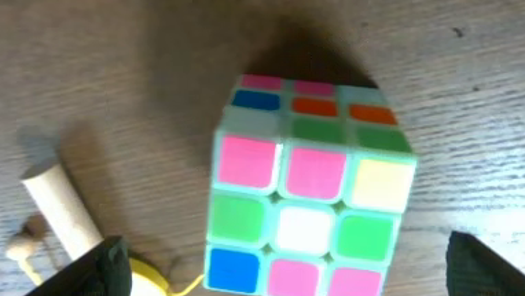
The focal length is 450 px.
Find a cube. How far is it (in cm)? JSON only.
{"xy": [315, 160], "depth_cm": 12.5}
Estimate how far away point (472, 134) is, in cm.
17.8
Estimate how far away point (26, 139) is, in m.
0.191
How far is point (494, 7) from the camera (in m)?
0.161
